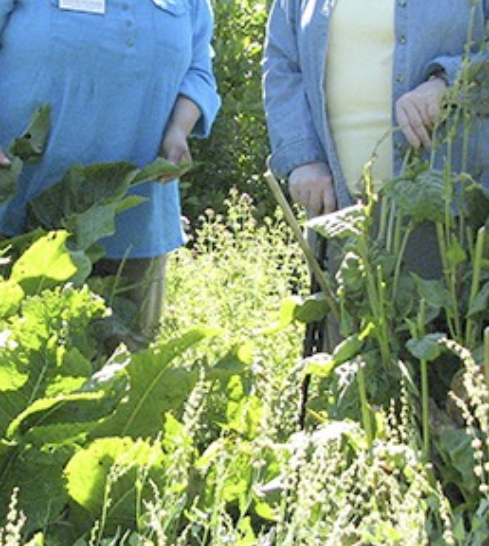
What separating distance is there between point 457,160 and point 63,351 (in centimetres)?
99

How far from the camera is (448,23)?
3.19 meters

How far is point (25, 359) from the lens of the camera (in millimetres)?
2726

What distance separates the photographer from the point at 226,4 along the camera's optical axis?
270 inches

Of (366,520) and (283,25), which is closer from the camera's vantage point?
(366,520)

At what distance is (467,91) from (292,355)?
1003mm

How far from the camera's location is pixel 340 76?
3.33 metres

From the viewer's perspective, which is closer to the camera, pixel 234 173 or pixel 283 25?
pixel 283 25

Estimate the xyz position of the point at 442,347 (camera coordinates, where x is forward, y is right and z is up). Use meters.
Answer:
(2.81, 0.39, -0.15)

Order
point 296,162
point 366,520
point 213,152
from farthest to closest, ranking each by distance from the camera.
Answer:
point 213,152, point 296,162, point 366,520

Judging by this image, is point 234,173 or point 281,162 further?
point 234,173

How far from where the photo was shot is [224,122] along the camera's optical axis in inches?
271

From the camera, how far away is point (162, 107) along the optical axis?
3.76 meters

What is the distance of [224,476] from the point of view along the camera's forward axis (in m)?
2.47

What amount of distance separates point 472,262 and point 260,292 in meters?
2.08

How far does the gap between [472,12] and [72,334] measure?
42.2 inches

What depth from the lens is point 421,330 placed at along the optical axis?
2.73 meters

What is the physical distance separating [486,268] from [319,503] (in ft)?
2.12

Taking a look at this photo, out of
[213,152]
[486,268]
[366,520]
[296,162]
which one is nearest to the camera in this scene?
[366,520]

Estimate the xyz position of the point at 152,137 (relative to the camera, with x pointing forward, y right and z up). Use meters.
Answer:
(3.78, -0.25, 0.37)

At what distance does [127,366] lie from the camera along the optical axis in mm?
2760

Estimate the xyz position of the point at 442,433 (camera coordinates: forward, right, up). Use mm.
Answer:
(2729, 382, -308)

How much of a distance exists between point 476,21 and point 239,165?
152 inches
